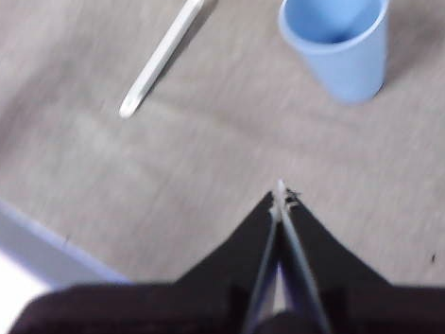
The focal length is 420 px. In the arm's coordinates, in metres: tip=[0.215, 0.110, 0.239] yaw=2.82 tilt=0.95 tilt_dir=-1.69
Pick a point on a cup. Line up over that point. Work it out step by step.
Cup: pixel (339, 31)
Going straight down, the gripper lands at: (359, 310)
Gap right in the image ≈ 0.007 m (measured in the arm's xy plane; from this camera angle, the point appears left of the landing spot)
Gap up in the image ≈ 0.234 m
Image right, in the arm's axes = (cos(yaw), sin(yaw)) = (cos(2.82), sin(2.82)) = (-0.949, 0.316)
Image up, in the arm's axes = (-sin(yaw), cos(yaw)) = (-0.316, -0.949)
Move = gap right × image right + gap up × image up = 0.007 × (-0.949, 0.316) + 0.234 × (-0.316, -0.949) = (-0.081, -0.220) m
New position = tip + move = (0.215, 0.110) + (-0.081, -0.220) = (0.134, -0.110) m
Length of the move = √((-0.081)² + (-0.220)²) = 0.234 m
Already lined up (within 0.02 m)? 0.234 ≥ 0.02, so no
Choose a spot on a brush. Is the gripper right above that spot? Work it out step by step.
Brush: pixel (189, 8)
Going straight down, the gripper lands at: (359, 310)
Gap right in the image ≈ -0.169 m
Gap up in the image ≈ 0.331 m
Image right, in the arm's axes = (cos(yaw), sin(yaw)) = (cos(2.82), sin(2.82)) = (-0.949, 0.316)
Image up, in the arm's axes = (-sin(yaw), cos(yaw)) = (-0.316, -0.949)
Move = gap right × image right + gap up × image up = -0.169 × (-0.949, 0.316) + 0.331 × (-0.316, -0.949) = (0.056, -0.368) m
New position = tip + move = (0.215, 0.110) + (0.056, -0.368) = (0.271, -0.258) m
Length of the move = √(0.056² + (-0.368)²) = 0.372 m
Lined up (within 0.02 m)? 0.372 ≥ 0.02, so no
